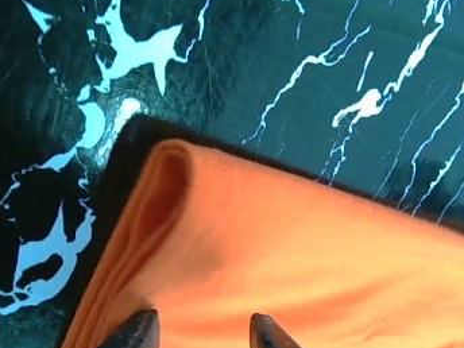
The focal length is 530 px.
Lateral offset, tool tip to the orange cloth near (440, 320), in inches? Format: JSON Positive means right.
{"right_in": 5.2}

Advance the TCP 1.8 inches along its approach direction: would it remain short of the orange cloth? Format: JSON
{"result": true}

